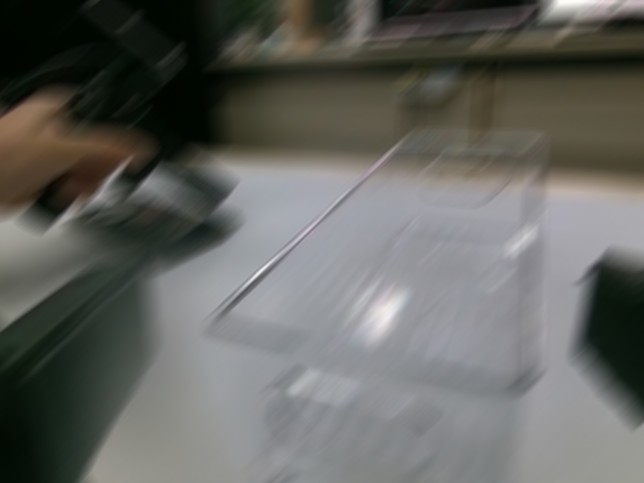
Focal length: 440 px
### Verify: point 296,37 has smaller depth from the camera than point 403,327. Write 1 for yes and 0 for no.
0

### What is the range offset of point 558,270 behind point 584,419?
4.1 inches

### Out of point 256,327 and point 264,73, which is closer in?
point 256,327

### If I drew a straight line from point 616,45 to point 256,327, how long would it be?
44.5 inches

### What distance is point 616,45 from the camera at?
37.3 inches

